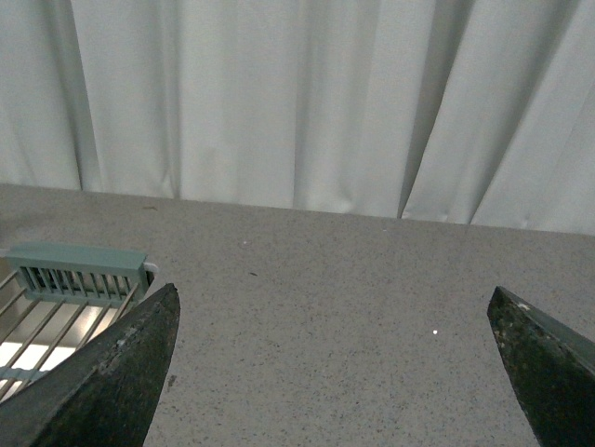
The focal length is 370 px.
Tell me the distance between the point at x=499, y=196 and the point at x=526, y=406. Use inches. 24.5 inches.
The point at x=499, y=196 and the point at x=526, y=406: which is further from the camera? The point at x=499, y=196.
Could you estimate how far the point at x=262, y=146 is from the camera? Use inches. 23.8 inches.
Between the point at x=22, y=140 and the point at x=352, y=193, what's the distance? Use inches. 22.5 inches.
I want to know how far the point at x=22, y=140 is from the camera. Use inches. 24.6 inches.
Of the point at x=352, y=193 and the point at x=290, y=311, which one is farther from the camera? The point at x=352, y=193.
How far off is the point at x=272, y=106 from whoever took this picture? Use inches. 22.2 inches.
